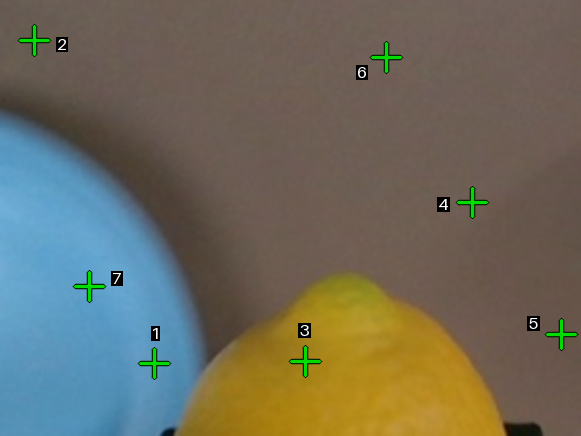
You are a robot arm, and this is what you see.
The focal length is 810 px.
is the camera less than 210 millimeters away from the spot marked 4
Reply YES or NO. NO
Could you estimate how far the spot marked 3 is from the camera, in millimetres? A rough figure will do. approx. 129 millimeters
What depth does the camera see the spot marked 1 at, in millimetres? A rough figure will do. approx. 292 millimeters
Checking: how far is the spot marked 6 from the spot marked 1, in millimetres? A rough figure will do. approx. 135 millimeters
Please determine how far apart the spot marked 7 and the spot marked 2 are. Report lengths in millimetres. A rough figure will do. approx. 88 millimeters
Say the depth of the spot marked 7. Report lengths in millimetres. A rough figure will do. approx. 293 millimeters
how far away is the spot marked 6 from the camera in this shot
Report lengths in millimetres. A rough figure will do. approx. 291 millimeters
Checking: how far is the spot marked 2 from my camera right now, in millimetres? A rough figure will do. approx. 294 millimeters
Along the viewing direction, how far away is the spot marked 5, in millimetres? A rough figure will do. approx. 302 millimeters
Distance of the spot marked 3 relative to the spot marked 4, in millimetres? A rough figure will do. approx. 182 millimeters
